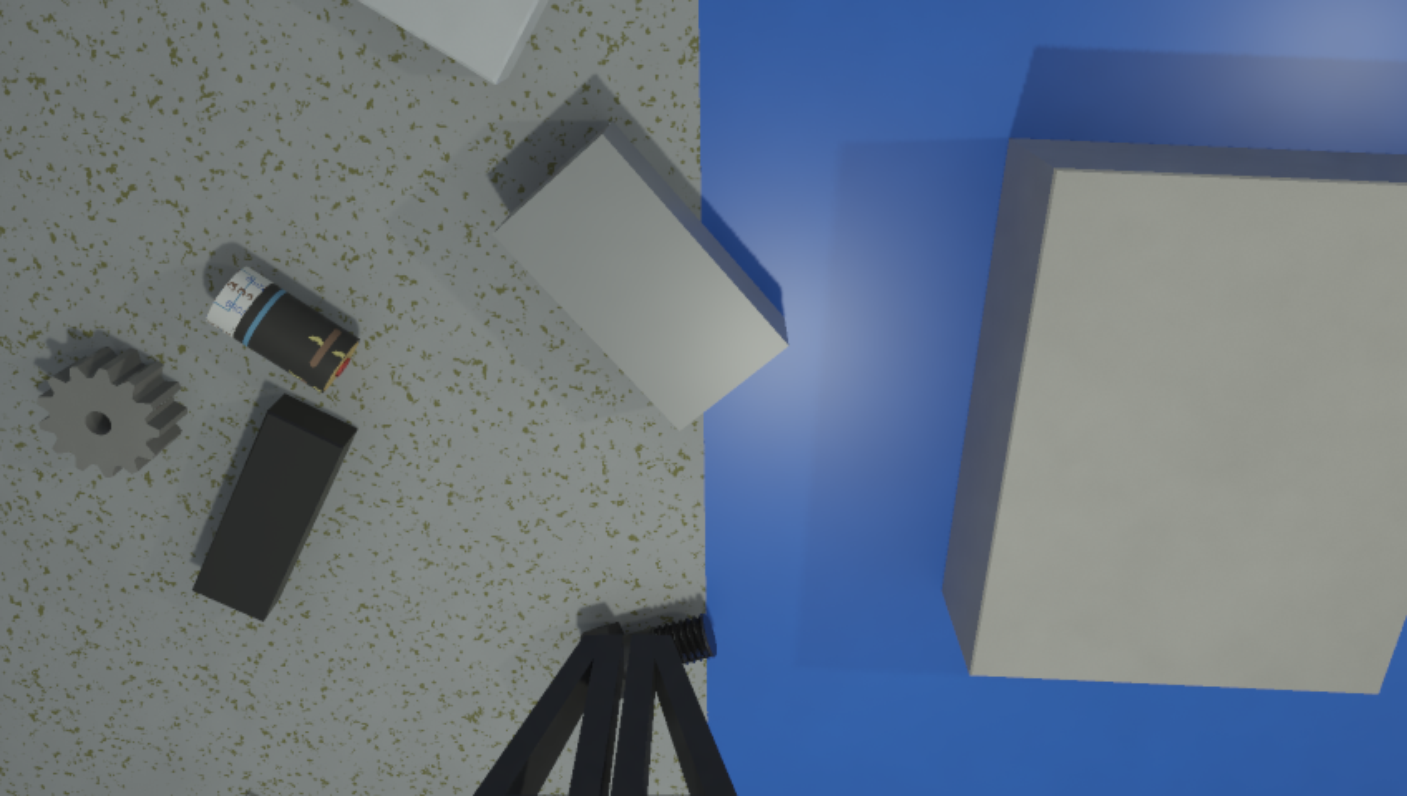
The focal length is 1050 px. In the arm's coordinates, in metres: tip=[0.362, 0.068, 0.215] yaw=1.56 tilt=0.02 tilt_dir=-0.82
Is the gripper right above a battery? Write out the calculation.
Battery: at (282, 329)
Where the gripper would land: (700, 163)
Offset right in the picture ≈ -0.157 m
Offset up in the picture ≈ -0.057 m
Picture right, in the arm's axes = (cos(yaw), sin(yaw)) = (cos(1.56), sin(1.56)) = (0.011, 1.000)
Picture up, in the arm's axes = (-sin(yaw), cos(yaw)) = (-1.000, 0.011)
Move = offset right · picture right + offset up · picture up = -0.157 · (0.011, 1.000) + (-0.057) · (-1.000, 0.011) = (0.055, -0.158) m
New position = tip + move = (0.362, 0.068) + (0.055, -0.158) = (0.417, -0.090) m
Length of the move = √(0.055² + (-0.158)²) = 0.167 m
Lined up (within 0.02 m)? 0.167 ≥ 0.02, so no
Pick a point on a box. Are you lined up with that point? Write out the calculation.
Box: at (1188, 420)
Where the gripper would land: (700, 163)
Offset right in the picture ≈ 0.170 m
Offset up in the picture ≈ -0.077 m
Picture right, in the arm's axes = (cos(yaw), sin(yaw)) = (cos(1.56), sin(1.56)) = (0.011, 1.000)
Picture up, in the arm's axes = (-sin(yaw), cos(yaw)) = (-1.000, 0.011)
Move = offset right · picture right + offset up · picture up = 0.170 · (0.011, 1.000) + (-0.077) · (-1.000, 0.011) = (0.079, 0.169) m
New position = tip + move = (0.362, 0.068) + (0.079, 0.169) = (0.441, 0.237) m
Length of the move = √(0.079² + 0.169²) = 0.187 m
Lined up (within 0.02 m)? 0.187 ≥ 0.02, so no
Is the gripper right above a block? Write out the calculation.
Block: at (644, 277)
Where the gripper would land: (700, 163)
Offset right in the picture ≈ -0.020 m
Offset up in the picture ≈ -0.034 m
Picture right, in the arm's axes = (cos(yaw), sin(yaw)) = (cos(1.56), sin(1.56)) = (0.011, 1.000)
Picture up, in the arm's axes = (-sin(yaw), cos(yaw)) = (-1.000, 0.011)
Move = offset right · picture right + offset up · picture up = -0.020 · (0.011, 1.000) + (-0.034) · (-1.000, 0.011) = (0.034, -0.020) m
New position = tip + move = (0.362, 0.068) + (0.034, -0.020) = (0.396, 0.048) m
Length of the move = √(0.034² + (-0.020)²) = 0.039 m
Lined up (within 0.02 m)? 0.039 ≥ 0.02, so no
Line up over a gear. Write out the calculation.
Gear: at (111, 412)
Where the gripper would land: (700, 163)
Offset right in the picture ≈ -0.232 m
Offset up in the picture ≈ -0.092 m
Picture right, in the arm's axes = (cos(yaw), sin(yaw)) = (cos(1.56), sin(1.56)) = (0.011, 1.000)
Picture up, in the arm's axes = (-sin(yaw), cos(yaw)) = (-1.000, 0.011)
Move = offset right · picture right + offset up · picture up = -0.232 · (0.011, 1.000) + (-0.092) · (-1.000, 0.011) = (0.089, -0.233) m
New position = tip + move = (0.362, 0.068) + (0.089, -0.233) = (0.451, -0.165) m
Length of the move = √(0.089² + (-0.233)²) = 0.249 m
Lined up before the move (within 0.02 m)? 0.249 ≥ 0.02, so no
